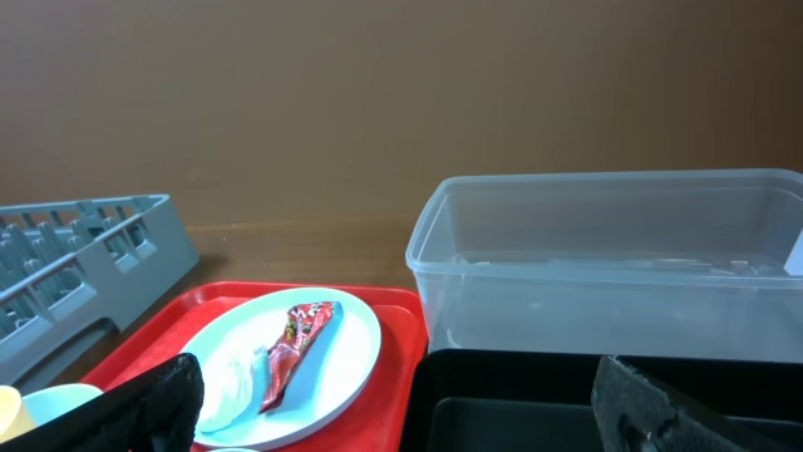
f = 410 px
How far to the left or right of where the gripper is pointing is the yellow cup at column 20, row 418? A rough figure will do. Reply in plain English. The lateral offset of the yellow cup at column 20, row 418 from the gripper fingertips is 221 mm to the left.
How far to the left or right of where the gripper is pointing is the black tray at column 497, row 401? A rough figure will do. Reply in plain English. The lateral offset of the black tray at column 497, row 401 from the gripper fingertips is 73 mm to the right.
How far to the left or right of where the gripper is pointing is the red wrapper at column 310, row 315? A rough figure will do. Reply in plain English. The lateral offset of the red wrapper at column 310, row 315 from the gripper fingertips is 88 mm to the left.
How far to the left or right of where the gripper is pointing is the white plate at column 330, row 378? A rough figure will do. Reply in plain English. The lateral offset of the white plate at column 330, row 378 from the gripper fingertips is 57 mm to the left.
After going 70 mm forward, am I still short of the black tray at column 497, row 401? Yes.
How much more forward travel do the fingers need to be level with the yellow cup at column 20, row 418? A rough figure will do. Reply in plain English. Counting only the direction the gripper points, the yellow cup at column 20, row 418 is ahead of the jaw tips by 95 mm.
How far is the red wrapper at column 310, row 315 beyond where the jaws currently end, along the gripper axis? A rough figure will do. Reply in plain English. The remaining forward travel before the fingers are even with the red wrapper at column 310, row 315 is 257 mm.
